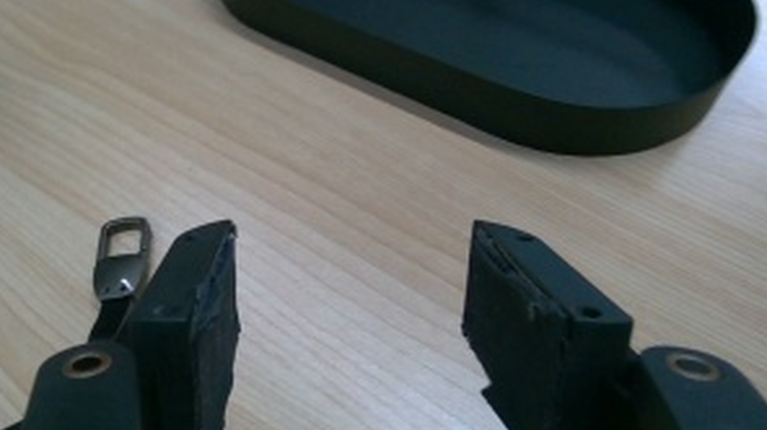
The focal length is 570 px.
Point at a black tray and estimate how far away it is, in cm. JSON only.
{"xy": [584, 117], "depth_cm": 23.6}
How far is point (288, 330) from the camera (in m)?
0.215
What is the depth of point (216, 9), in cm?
33.8
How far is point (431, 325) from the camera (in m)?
0.212
